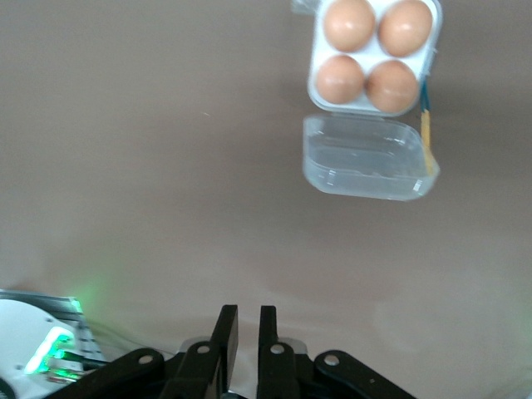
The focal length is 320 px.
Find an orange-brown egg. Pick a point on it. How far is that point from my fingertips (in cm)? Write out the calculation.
Where the fingertips would meet: pixel (248, 324), depth: about 16.4 cm
Orange-brown egg: pixel (392, 86), depth: about 27.4 cm
Ahead = object depth - fingertip depth = 27.4 - 16.4 = 11.0 cm
Right of the fingertips: about 11.7 cm
Down from the fingertips: about -16.2 cm
Straight-line distance = sqrt(ahead^2 + right^2 + down^2) = sqrt(11.0^2 + 11.7^2 + (-16.2)^2) = 22.8 cm
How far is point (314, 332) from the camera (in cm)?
54.8
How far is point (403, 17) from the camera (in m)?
0.251
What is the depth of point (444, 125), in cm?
34.0
